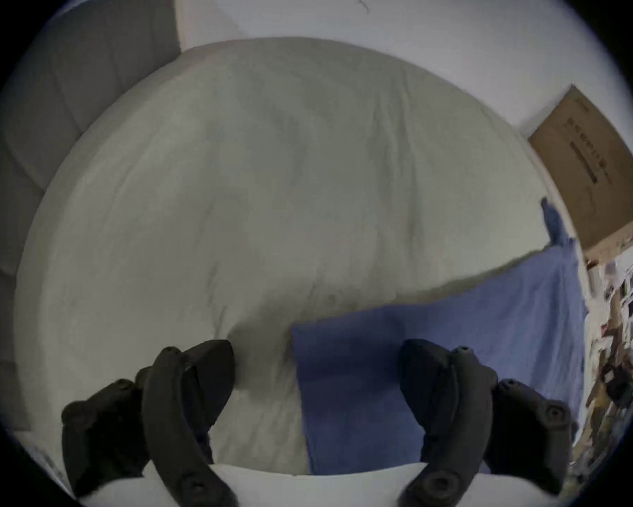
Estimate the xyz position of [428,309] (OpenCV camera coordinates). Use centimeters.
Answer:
(6.9, 3.5, 10.8)

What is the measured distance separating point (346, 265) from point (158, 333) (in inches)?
4.62

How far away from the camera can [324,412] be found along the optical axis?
82 mm

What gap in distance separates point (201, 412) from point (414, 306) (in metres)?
0.121

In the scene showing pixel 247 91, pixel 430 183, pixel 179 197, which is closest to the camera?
pixel 179 197

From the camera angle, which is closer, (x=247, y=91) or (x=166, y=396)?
(x=166, y=396)

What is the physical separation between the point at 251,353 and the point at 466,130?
1.344 feet

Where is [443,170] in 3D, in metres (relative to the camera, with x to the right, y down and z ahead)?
(0.128, -0.084, 0.164)

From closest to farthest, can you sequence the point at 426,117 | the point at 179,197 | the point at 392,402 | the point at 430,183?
the point at 392,402, the point at 179,197, the point at 430,183, the point at 426,117

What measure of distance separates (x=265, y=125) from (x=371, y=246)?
138mm

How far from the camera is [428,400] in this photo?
61 millimetres

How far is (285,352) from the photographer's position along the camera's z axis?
3.62 inches

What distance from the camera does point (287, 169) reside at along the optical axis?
0.438 ft

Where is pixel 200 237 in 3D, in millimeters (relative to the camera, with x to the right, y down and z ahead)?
(-70, -10, 107)

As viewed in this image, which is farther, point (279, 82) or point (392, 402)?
point (279, 82)

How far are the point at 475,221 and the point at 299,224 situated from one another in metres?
0.161

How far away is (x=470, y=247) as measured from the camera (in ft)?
0.439

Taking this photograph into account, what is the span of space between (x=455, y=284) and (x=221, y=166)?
0.190 meters

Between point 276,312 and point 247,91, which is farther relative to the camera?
point 247,91

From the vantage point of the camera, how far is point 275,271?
107 millimetres

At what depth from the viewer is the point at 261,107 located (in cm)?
16.3

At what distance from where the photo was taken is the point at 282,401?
0.082 m

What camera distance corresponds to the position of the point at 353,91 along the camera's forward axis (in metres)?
0.201
